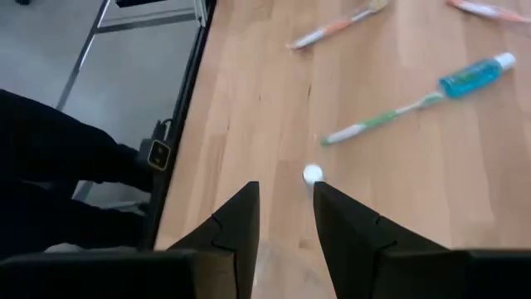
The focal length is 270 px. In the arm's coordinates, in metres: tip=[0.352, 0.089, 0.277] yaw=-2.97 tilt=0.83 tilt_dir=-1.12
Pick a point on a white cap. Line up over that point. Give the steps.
White cap: at (506, 58)
Going straight down, the gripper lands at: (332, 247)
Error right in the picture ~ 0.262 m
Error up in the picture ~ 0.242 m
Picture right, in the arm's axes = (cos(yaw), sin(yaw)) = (cos(-2.97), sin(-2.97)) = (-0.985, -0.171)
Picture up, in the arm's axes = (-sin(yaw), cos(yaw)) = (0.171, -0.985)
Move = error right * picture right + error up * picture up = 0.262 * (-0.985, -0.171) + 0.242 * (0.171, -0.985) = (-0.217, -0.283) m
Target = tip + move = (0.352, 0.089) + (-0.217, -0.283) = (0.135, -0.194) m
Length of the move = sqrt((-0.217)**2 + (-0.283)**2) = 0.357 m
Lined up already (within 0.02 m)? 0.357 >= 0.02, so no
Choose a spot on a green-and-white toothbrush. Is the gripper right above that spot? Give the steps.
Green-and-white toothbrush: at (434, 98)
Going straight down, the gripper lands at: (332, 247)
Error right in the picture ~ 0.164 m
Error up in the picture ~ 0.199 m
Picture right, in the arm's axes = (cos(yaw), sin(yaw)) = (cos(-2.97), sin(-2.97)) = (-0.985, -0.171)
Picture up, in the arm's axes = (-sin(yaw), cos(yaw)) = (0.171, -0.985)
Move = error right * picture right + error up * picture up = 0.164 * (-0.985, -0.171) + 0.199 * (0.171, -0.985) = (-0.128, -0.224) m
Target = tip + move = (0.352, 0.089) + (-0.128, -0.224) = (0.224, -0.135) m
Length of the move = sqrt((-0.128)**2 + (-0.224)**2) = 0.258 m
Lined up (within 0.02 m)? 0.258 >= 0.02, so no
